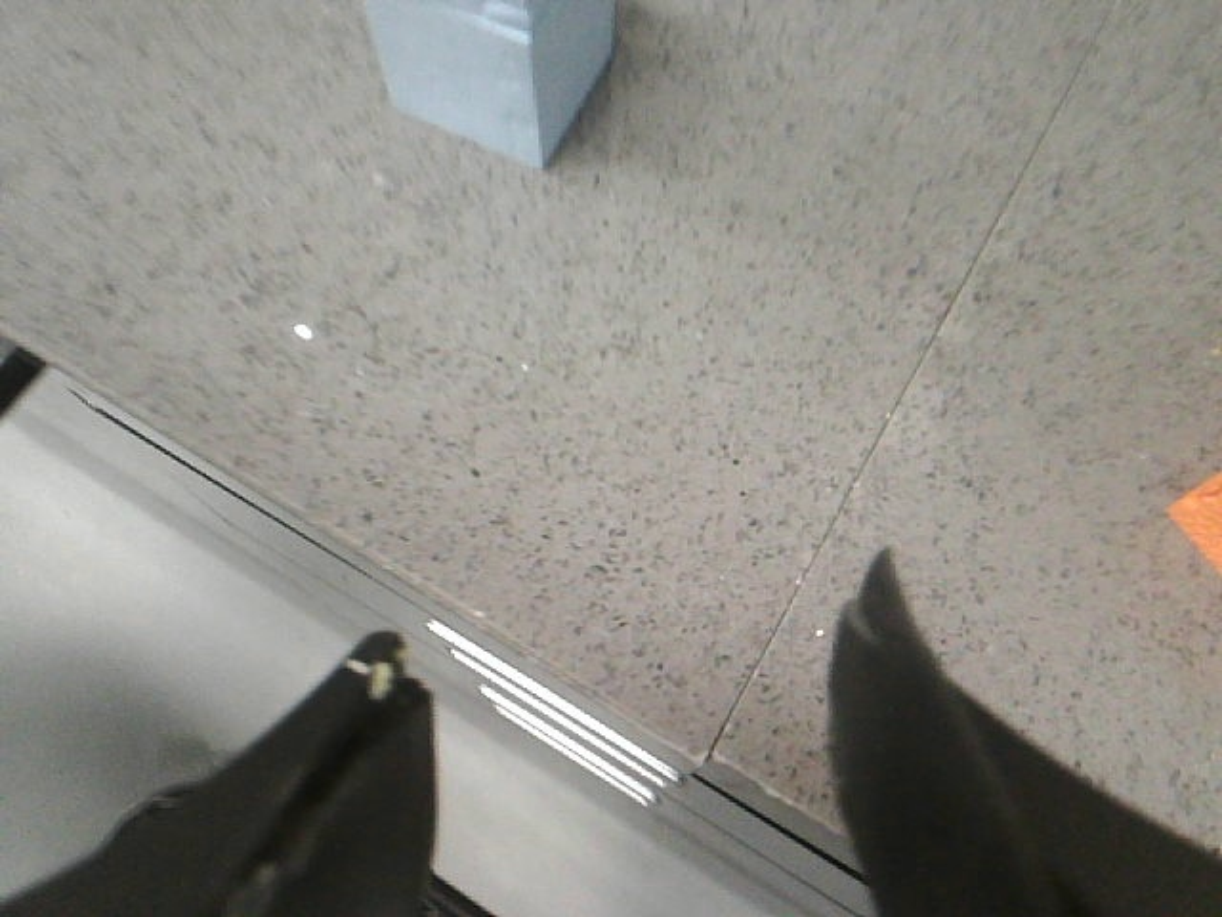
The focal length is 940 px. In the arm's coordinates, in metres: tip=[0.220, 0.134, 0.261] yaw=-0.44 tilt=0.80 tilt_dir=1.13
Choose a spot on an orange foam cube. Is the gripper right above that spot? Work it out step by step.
Orange foam cube: pixel (1198, 511)
Going straight down, the gripper lands at: (629, 866)
Gap right in the image ~ 0.168 m
Gap up in the image ~ 0.076 m
Image right, in the arm's axes = (cos(yaw), sin(yaw)) = (cos(-0.44), sin(-0.44)) = (0.905, -0.426)
Image up, in the arm's axes = (-sin(yaw), cos(yaw)) = (0.426, 0.905)
Move = gap right * image right + gap up * image up = 0.168 * (0.905, -0.426) + 0.076 * (0.426, 0.905) = (0.184, -0.003) m
Target = tip + move = (0.220, 0.134) + (0.184, -0.003) = (0.404, 0.131) m
Length of the move = sqrt(0.184**2 + (-0.003)**2) = 0.184 m
Lined up (within 0.02 m)? 0.184 >= 0.02, so no
